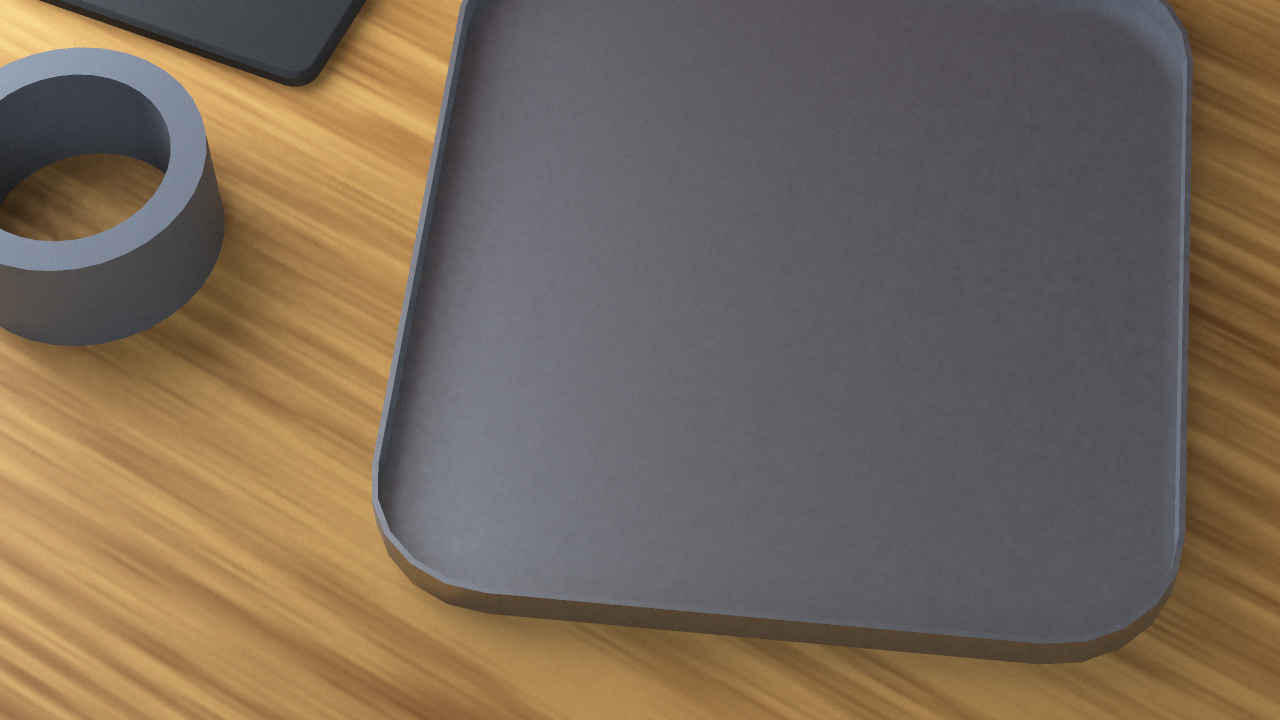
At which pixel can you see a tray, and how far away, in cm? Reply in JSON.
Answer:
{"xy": [802, 322], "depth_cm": 108.1}

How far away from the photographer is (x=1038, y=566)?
3.357 feet

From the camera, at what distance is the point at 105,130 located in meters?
1.122

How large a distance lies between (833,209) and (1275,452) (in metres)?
0.187

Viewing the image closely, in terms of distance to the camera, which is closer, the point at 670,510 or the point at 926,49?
the point at 670,510

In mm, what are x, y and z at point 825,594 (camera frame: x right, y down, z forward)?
(64, 81, 1019)

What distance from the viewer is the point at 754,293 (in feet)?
3.572

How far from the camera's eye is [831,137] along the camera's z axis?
112.8 cm

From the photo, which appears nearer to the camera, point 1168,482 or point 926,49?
point 1168,482

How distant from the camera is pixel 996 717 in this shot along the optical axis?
3.265ft

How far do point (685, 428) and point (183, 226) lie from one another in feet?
0.640

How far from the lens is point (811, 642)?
1011 mm

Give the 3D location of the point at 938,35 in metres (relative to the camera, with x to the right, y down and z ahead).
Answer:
(0.117, -0.127, 1.154)

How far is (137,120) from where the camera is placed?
1.109m

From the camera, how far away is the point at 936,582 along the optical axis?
1.021 metres

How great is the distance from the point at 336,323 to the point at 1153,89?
0.326 m

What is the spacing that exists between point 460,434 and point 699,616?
117mm
